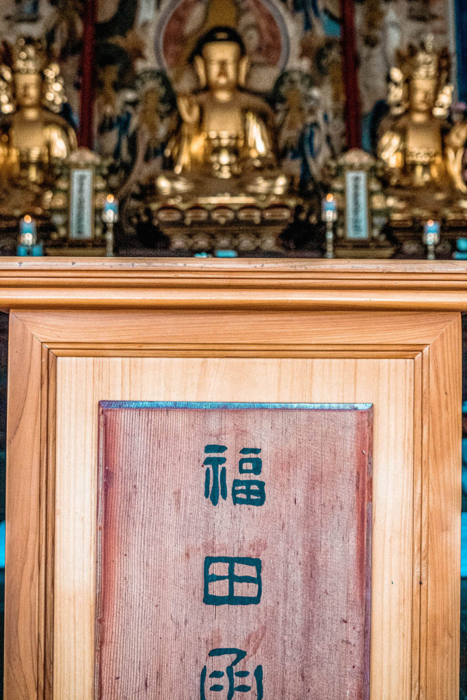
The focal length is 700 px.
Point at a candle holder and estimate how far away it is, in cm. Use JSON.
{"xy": [329, 223], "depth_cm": 430.3}
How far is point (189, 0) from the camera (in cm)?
542.6
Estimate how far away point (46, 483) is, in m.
3.318
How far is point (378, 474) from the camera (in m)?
3.331
